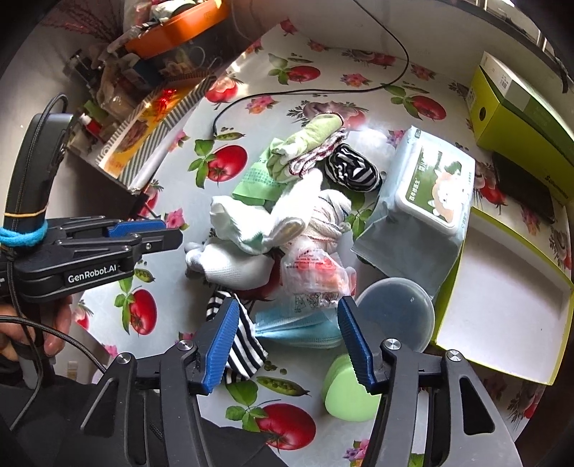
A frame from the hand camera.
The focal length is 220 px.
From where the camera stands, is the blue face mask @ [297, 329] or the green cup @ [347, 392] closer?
The green cup.
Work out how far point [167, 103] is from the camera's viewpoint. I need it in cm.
Approximately 42.4 cm.
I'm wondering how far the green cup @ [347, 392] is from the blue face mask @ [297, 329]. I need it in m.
Approximately 0.075 m.
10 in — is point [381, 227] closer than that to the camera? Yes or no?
Yes.
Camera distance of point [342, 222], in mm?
Approximately 207 mm.
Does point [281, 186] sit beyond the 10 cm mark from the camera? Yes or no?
Yes.
